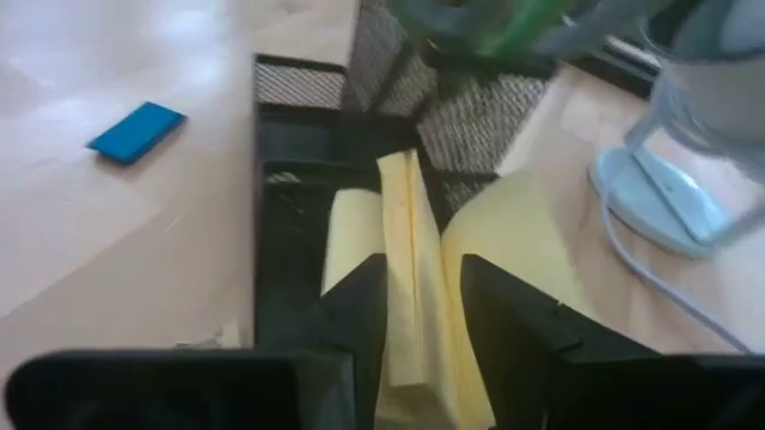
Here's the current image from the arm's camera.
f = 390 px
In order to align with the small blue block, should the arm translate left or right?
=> left
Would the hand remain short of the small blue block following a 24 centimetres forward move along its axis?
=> no
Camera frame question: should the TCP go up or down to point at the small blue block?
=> up
